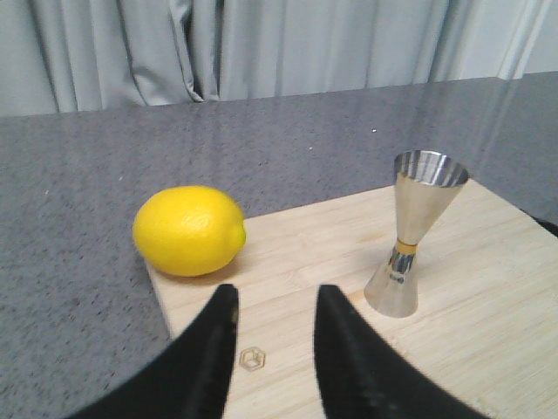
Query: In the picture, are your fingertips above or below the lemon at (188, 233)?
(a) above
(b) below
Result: b
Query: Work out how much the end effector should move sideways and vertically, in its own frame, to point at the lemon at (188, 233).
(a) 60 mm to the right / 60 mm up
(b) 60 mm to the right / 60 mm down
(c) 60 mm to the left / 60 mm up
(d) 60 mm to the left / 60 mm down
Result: d
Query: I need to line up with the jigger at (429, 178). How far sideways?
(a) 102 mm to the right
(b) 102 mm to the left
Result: a
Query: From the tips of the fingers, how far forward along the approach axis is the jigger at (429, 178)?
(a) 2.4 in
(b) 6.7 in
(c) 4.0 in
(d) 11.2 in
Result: b
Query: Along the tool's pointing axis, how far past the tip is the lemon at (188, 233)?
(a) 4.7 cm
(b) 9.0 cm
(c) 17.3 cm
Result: c
